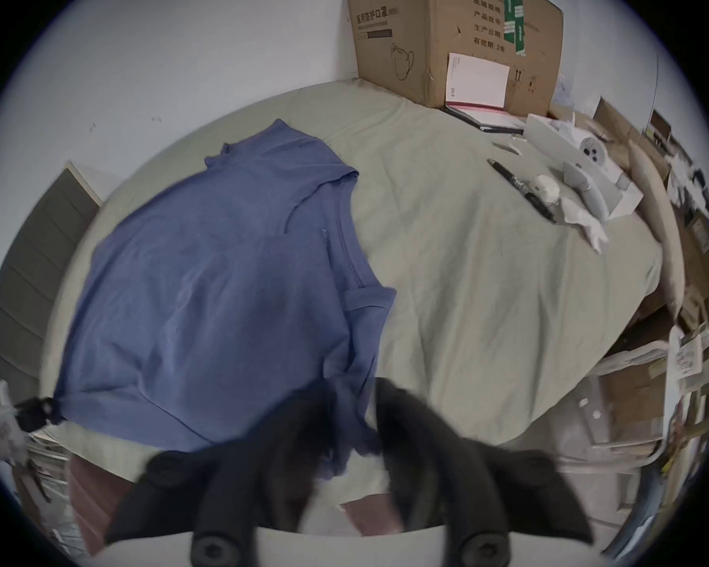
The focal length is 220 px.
pixel [464, 199] observed depth:
0.239 metres
sensor-to-pixel [448, 367] distance:
0.150 metres
distance camera to pixel [446, 305]:
0.175 metres
measured depth of pixel [416, 366]:
0.154 metres
farther item, pixel [536, 365] vs pixel [486, 150]:
pixel [486, 150]
